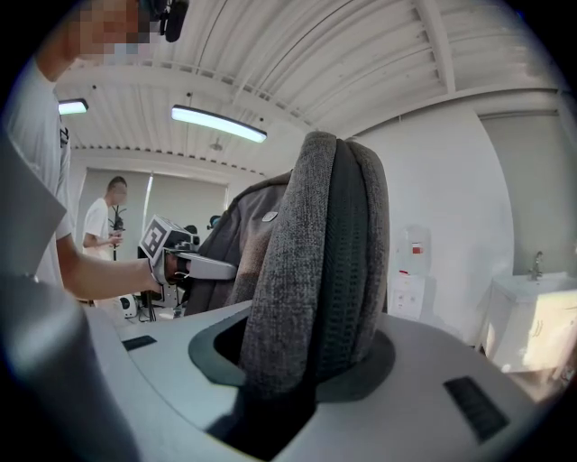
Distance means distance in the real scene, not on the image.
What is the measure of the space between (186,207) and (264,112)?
2397 mm

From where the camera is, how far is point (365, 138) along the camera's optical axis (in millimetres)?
1587

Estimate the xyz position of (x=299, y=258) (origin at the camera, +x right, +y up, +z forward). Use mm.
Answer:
(4, -13, 66)

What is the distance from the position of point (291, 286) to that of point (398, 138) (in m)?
2.125

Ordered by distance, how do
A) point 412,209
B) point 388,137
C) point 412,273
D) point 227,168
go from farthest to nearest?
point 227,168, point 388,137, point 412,209, point 412,273

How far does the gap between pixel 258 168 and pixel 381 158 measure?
8.461 ft

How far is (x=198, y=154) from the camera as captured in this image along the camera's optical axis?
2.244 m

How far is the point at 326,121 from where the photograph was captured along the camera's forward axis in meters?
1.625

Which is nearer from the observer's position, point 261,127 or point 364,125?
point 364,125

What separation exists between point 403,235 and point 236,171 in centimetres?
334.7

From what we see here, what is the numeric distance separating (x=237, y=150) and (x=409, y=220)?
293.1cm

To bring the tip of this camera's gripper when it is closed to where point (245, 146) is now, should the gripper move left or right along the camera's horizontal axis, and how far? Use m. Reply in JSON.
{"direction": "left", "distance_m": 0.835}

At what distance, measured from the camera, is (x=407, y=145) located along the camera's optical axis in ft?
3.776

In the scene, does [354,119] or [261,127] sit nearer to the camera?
[354,119]

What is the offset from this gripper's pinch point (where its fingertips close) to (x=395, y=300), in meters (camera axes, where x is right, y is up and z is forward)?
(0.946, -0.563, 0.877)

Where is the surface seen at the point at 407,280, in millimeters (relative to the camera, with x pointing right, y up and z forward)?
(992, -414, 930)

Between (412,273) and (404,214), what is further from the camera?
(404,214)

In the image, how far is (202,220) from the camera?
265.9 centimetres

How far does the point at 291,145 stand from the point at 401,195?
1.943 meters

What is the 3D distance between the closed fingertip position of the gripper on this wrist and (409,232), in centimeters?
137.7

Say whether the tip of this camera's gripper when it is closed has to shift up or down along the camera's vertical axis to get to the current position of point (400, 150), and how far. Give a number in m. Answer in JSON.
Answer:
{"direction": "up", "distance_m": 1.031}

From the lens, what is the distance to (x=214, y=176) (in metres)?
2.737

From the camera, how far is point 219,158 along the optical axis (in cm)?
249.8

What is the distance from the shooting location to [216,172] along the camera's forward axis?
2.672 m

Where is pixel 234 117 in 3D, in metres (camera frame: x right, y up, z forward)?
(-0.798, 1.612, 1.513)

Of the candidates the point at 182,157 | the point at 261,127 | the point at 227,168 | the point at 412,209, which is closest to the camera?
the point at 412,209

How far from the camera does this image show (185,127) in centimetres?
149.7
